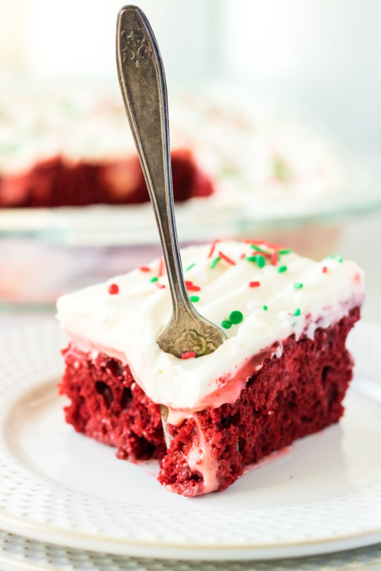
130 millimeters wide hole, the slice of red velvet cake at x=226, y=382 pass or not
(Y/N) Y.
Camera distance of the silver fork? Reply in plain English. Looks like 393 millimeters.
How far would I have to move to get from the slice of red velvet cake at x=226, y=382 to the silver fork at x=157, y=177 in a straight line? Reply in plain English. approx 72 millimeters
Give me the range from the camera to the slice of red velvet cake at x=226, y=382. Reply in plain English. Estimated at 394 millimeters.
